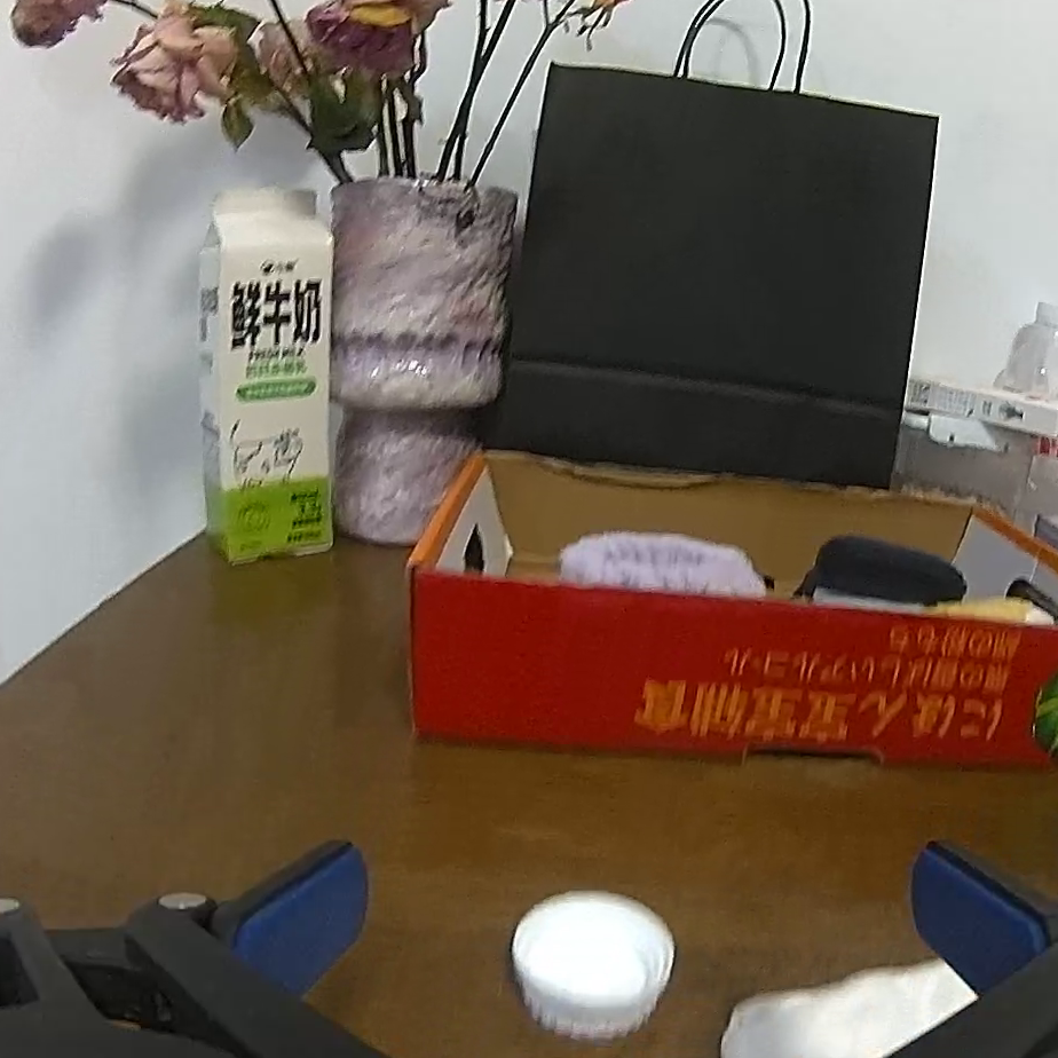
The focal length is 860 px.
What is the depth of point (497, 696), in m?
0.318
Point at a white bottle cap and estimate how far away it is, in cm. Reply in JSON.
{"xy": [594, 957], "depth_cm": 20.7}
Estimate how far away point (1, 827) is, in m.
0.232
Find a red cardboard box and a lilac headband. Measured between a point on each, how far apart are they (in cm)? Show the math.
Red cardboard box: pixel (783, 676), depth: about 32.2 cm
Lilac headband: pixel (660, 563), depth: about 37.9 cm
Difference across the image: about 6.6 cm
Depth difference = 37.9 - 32.2 = 5.7 cm
Distance = sqrt(difference across the image^2 + depth difference^2) = sqrt(6.6^2 + 5.7^2) = 8.7 cm
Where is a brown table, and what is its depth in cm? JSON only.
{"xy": [186, 768], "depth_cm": 28.6}
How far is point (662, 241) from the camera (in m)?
0.488
